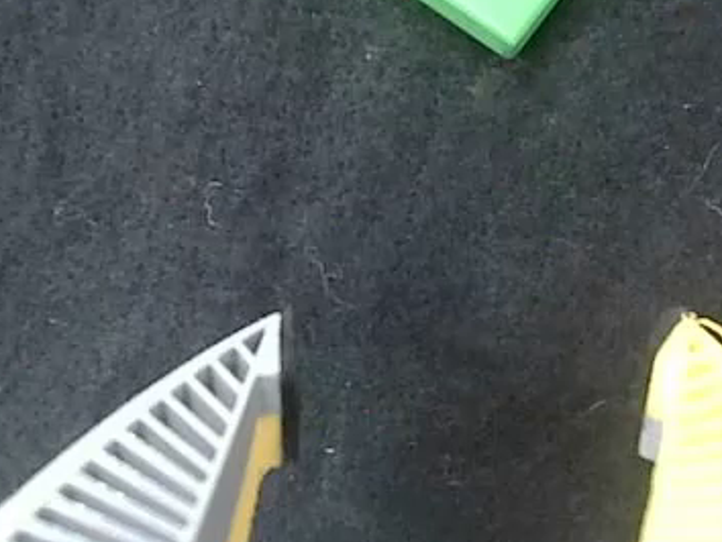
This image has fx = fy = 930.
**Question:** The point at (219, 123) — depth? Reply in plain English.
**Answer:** The camera sees the point at (219, 123) at a depth of 6.1 inches.

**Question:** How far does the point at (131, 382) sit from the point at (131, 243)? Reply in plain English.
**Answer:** Measured in 3D, the distance from the point at (131, 243) to the point at (131, 382) is 0.9 inches.

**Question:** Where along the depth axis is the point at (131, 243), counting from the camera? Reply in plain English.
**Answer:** By my estimate, the point at (131, 243) is 6.1 inches from the camera.

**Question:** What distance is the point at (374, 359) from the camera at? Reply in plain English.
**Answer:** The camera is separated from the point at (374, 359) by 5.9 inches.

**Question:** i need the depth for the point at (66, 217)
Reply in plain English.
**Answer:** The point at (66, 217) appears at a camera distance of 6.2 inches.

